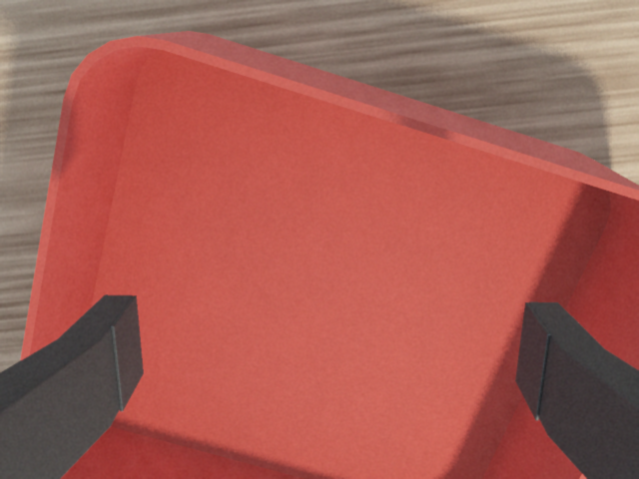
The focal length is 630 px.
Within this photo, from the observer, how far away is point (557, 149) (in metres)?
0.249

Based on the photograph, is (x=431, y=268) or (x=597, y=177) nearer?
(x=597, y=177)

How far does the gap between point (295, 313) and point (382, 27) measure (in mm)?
132

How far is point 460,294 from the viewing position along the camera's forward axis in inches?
11.30

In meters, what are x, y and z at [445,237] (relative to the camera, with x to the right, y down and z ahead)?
(0.056, -0.001, 0.278)

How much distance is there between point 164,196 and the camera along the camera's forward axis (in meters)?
0.275

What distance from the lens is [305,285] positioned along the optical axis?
288 millimetres

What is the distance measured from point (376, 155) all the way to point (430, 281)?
64 millimetres

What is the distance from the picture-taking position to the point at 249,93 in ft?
0.851

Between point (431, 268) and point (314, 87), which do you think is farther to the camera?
point (431, 268)

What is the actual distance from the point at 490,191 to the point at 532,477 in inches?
4.95

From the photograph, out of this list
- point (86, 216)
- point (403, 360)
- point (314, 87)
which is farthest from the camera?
point (403, 360)

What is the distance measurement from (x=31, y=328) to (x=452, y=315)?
6.99 inches

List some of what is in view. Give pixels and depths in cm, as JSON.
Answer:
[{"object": "bin", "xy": [319, 267], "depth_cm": 28.5}]

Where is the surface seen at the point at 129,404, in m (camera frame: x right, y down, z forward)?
(-0.095, 0.082, 0.312)

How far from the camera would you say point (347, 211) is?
0.275 metres

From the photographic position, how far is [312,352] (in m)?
0.299

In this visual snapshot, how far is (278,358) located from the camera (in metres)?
0.301
